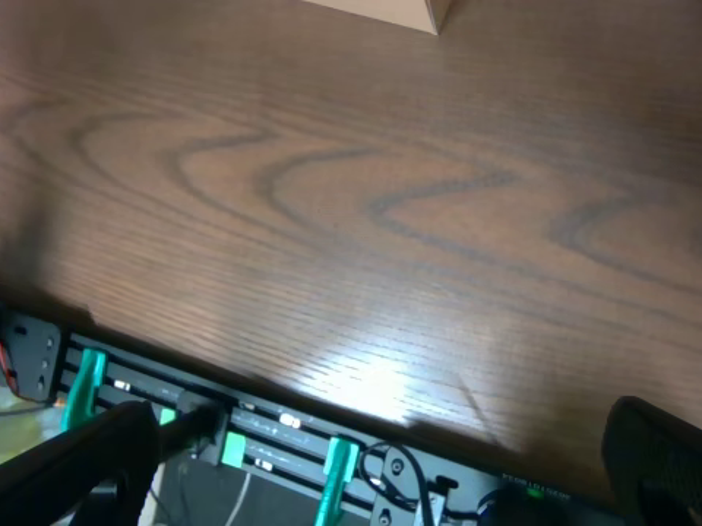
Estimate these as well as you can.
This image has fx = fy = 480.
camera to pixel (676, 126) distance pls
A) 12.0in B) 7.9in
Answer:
A
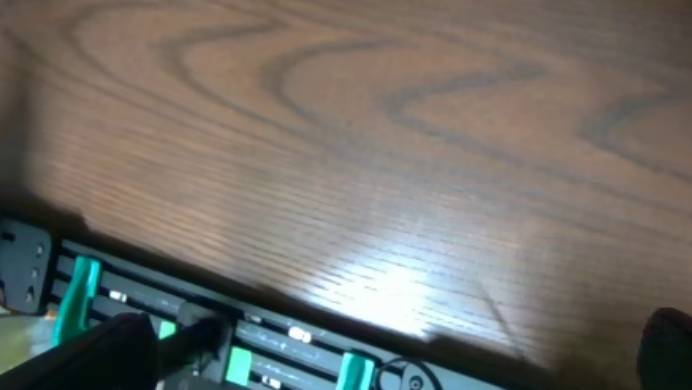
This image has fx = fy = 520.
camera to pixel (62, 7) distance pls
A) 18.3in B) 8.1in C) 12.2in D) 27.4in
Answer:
A
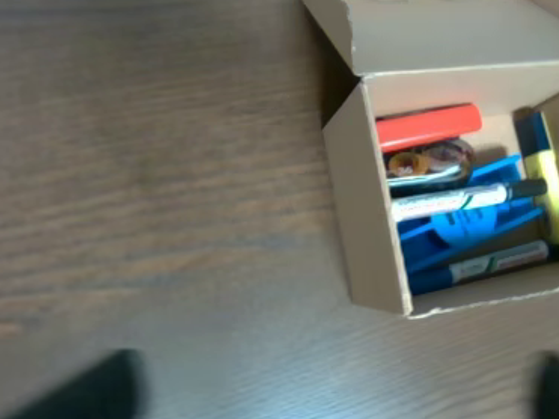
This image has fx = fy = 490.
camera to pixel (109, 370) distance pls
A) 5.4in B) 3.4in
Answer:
B
